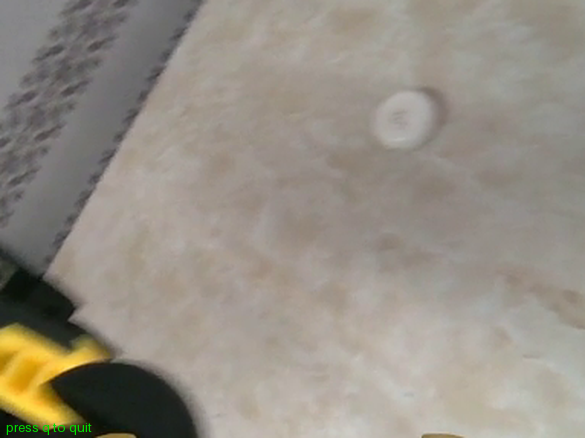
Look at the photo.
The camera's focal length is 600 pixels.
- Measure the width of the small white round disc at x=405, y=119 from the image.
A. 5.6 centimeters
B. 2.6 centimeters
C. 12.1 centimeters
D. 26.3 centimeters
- A
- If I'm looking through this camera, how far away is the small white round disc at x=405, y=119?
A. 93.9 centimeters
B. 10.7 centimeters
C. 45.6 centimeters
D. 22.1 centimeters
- C
